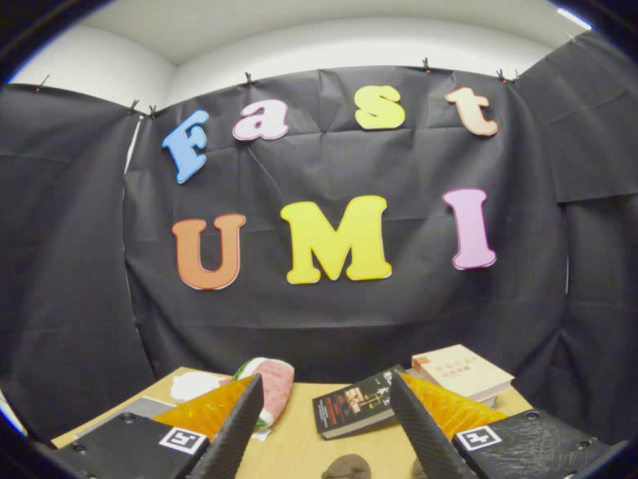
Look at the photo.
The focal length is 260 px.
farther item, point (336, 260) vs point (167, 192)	Point (167, 192)
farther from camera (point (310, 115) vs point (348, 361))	Point (310, 115)
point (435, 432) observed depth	6.8 cm
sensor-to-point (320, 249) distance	86.5 cm
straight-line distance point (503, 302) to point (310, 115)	108.1 cm
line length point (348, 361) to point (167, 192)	109.1 cm
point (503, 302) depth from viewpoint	73.1 cm
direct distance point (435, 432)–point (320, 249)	80.0 cm
